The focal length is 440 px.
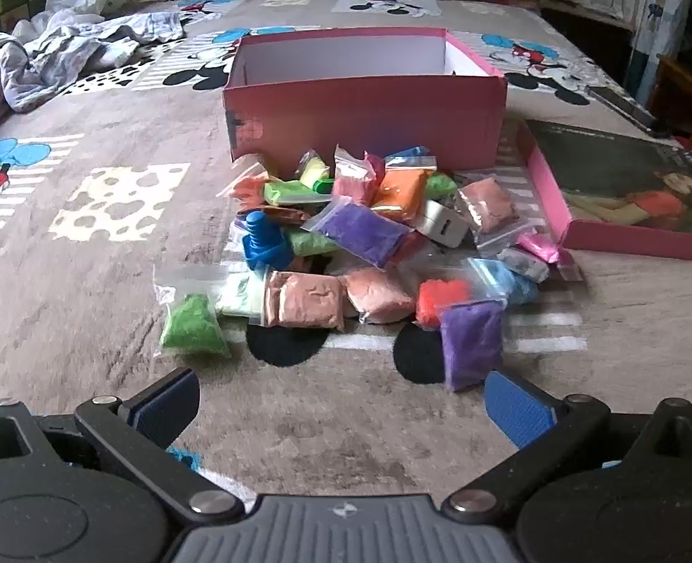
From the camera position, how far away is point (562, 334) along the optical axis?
308mm

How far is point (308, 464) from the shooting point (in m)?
0.25

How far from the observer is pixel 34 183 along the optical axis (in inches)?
18.32

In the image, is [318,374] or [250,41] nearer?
[318,374]

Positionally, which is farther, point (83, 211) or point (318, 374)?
point (83, 211)

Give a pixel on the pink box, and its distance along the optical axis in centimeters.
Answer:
(365, 125), 40.2 centimeters

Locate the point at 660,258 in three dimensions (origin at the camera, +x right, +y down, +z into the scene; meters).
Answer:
(0.307, -0.019, 0.355)

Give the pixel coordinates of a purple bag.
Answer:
(472, 344)

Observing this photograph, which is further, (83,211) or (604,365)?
(83,211)

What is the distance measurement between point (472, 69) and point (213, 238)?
0.35m

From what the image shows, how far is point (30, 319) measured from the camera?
32.1 cm

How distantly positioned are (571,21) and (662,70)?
42.7cm

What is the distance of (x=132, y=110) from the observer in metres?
0.60

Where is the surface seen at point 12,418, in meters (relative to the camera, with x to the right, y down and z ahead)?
(-0.079, 0.033, 0.080)

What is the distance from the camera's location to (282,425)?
0.887 ft

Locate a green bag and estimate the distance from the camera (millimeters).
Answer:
(193, 323), 300 millimeters

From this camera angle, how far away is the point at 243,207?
35.5 cm

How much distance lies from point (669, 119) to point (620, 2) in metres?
0.57

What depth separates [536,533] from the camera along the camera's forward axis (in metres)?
0.05

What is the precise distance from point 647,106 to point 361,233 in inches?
72.46

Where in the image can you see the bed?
[50, 285]
